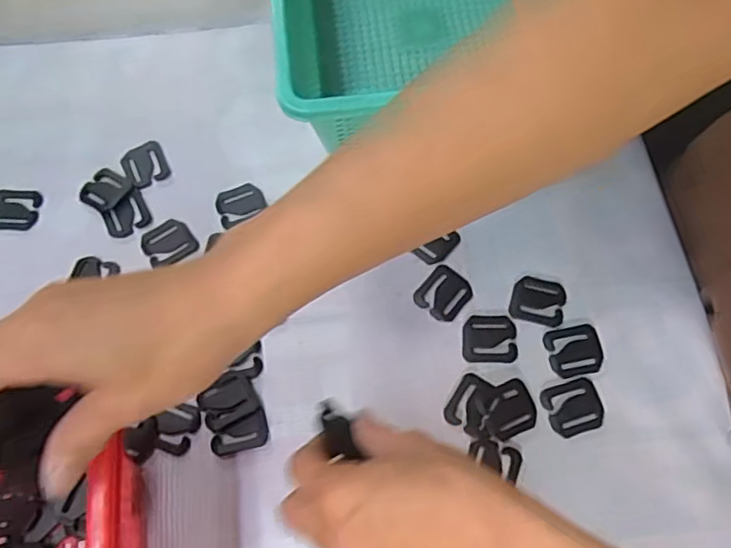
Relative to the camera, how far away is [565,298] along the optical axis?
441 millimetres

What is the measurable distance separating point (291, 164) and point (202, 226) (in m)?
0.092

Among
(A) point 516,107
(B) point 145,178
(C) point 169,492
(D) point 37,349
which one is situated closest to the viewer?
(D) point 37,349

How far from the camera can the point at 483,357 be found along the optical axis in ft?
1.401

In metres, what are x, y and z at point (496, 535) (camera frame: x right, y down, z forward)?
(0.052, 0.103, 0.234)

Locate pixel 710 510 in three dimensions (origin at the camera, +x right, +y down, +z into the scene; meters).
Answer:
(0.224, 0.153, 0.384)

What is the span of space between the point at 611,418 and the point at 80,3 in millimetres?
592

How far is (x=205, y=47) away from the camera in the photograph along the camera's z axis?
537mm

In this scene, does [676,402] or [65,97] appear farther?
[65,97]

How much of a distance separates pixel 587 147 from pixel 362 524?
0.613 ft

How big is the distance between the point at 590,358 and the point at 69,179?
43.1 centimetres

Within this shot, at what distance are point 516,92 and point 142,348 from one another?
174 millimetres

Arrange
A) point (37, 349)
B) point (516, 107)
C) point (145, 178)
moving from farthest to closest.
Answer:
point (145, 178), point (516, 107), point (37, 349)

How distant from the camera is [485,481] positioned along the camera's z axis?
24.9 cm

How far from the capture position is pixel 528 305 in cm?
44.0

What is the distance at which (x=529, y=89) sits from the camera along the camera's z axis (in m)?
0.234

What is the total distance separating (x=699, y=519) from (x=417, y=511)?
24.4 centimetres

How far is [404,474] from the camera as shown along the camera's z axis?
0.260m

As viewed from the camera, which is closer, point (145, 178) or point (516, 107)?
point (516, 107)

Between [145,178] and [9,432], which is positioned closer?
[9,432]

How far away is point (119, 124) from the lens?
50.4 cm

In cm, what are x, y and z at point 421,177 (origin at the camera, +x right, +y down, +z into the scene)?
(2.2, -3.8, 23.0)

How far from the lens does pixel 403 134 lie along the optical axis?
0.755ft
